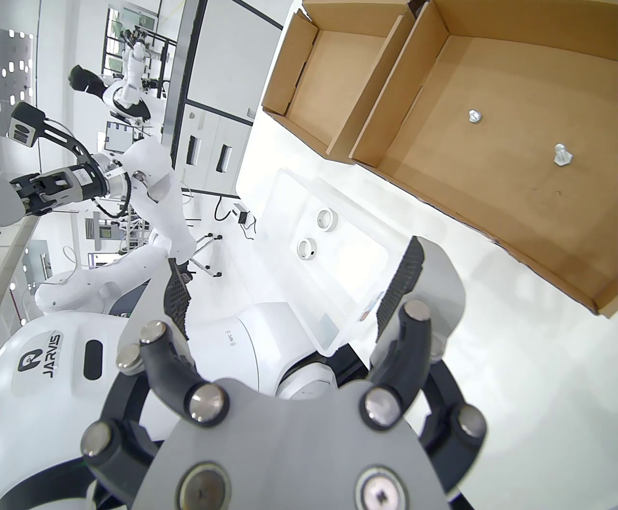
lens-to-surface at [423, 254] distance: 0.09 m
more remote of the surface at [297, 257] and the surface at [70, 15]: the surface at [70, 15]
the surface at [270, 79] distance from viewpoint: 0.54 m
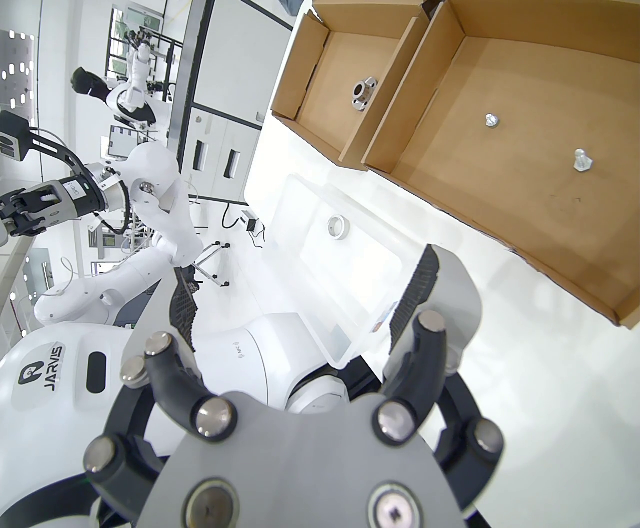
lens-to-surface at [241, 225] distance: 2.90 m
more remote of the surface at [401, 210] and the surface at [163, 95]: the surface at [163, 95]
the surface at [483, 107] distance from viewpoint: 0.28 m
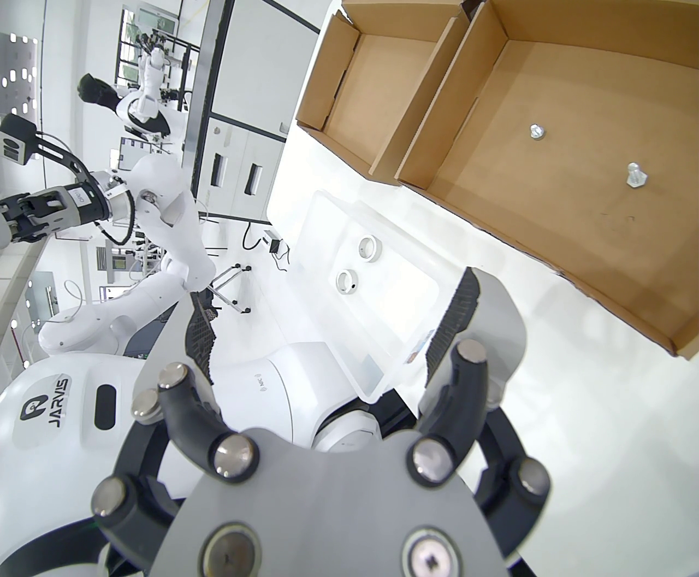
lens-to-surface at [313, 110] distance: 0.57 m
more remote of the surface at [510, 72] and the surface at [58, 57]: the surface at [58, 57]
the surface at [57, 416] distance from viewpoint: 0.29 m
